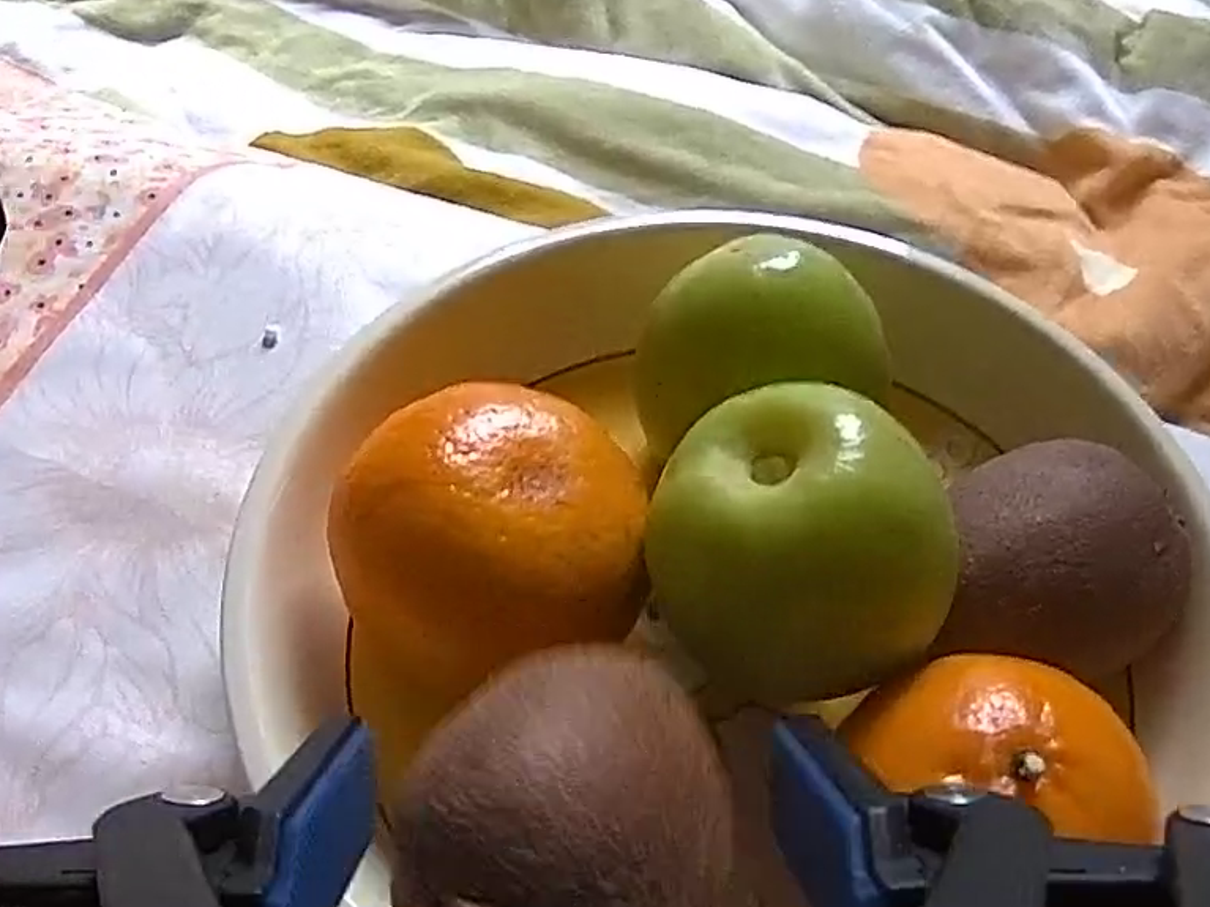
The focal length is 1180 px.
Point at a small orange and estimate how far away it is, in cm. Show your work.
Position in the image: (488, 513)
Opposite edges: (338, 579), (641, 478)
Size in the image = √((641 − 338)² + (579 − 478)²) = 319 px
Actual size ≈ 5.7 cm
Distance = focal length × actual size / size in the image = 1180 × 5.7 / 319 = 21.1 cm
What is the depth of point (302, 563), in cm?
21.9
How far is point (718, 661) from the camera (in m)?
0.19
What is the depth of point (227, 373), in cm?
28.2
